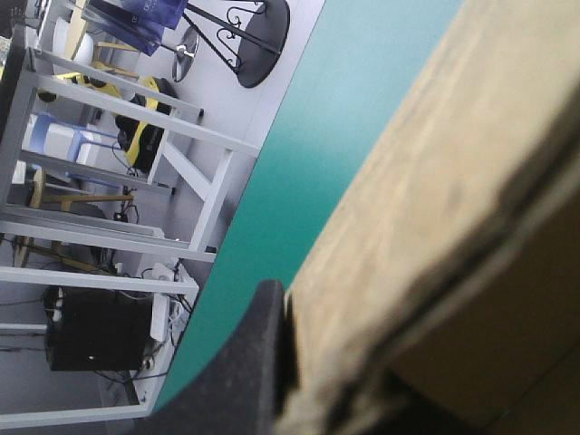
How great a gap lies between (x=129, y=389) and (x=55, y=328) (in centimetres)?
56.4

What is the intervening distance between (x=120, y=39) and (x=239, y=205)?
1.806 meters

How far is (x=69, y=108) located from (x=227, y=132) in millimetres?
1881

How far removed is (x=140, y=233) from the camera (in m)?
2.542

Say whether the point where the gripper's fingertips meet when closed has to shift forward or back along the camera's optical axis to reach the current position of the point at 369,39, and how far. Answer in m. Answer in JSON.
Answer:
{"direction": "forward", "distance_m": 0.313}

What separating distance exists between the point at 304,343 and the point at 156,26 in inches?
87.58

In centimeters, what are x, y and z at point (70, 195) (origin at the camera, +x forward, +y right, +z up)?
(322.5, -154.7, -0.1)

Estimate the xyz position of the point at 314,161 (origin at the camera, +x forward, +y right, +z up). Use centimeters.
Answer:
(46.0, 2.8, 3.4)

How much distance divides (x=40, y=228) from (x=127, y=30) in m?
0.959

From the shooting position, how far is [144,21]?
203.9cm

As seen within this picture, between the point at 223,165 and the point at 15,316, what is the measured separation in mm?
1410

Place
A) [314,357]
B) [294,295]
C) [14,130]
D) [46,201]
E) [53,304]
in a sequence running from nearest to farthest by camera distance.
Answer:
[314,357] → [294,295] → [14,130] → [53,304] → [46,201]

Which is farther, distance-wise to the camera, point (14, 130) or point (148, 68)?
point (148, 68)

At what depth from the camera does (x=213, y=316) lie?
55.4 centimetres

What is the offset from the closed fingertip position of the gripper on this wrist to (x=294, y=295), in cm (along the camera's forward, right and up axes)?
(-1.5, 0.0, 0.8)

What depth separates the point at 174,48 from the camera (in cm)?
314.8

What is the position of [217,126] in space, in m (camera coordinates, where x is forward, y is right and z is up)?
(2.402, -0.371, 0.369)

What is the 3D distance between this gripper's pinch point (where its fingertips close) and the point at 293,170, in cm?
37.1

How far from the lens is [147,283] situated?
1902 mm

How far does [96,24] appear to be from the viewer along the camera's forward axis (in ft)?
6.592

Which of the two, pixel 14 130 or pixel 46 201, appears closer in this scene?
pixel 14 130

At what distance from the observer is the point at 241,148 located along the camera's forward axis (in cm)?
185.4

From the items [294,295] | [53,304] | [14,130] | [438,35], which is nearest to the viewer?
[294,295]

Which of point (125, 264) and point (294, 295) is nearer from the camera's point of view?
point (294, 295)

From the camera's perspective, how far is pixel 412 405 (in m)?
0.063

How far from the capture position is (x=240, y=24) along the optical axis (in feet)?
7.616

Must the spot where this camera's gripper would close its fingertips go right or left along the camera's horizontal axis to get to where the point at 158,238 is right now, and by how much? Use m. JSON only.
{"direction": "left", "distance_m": 0.586}
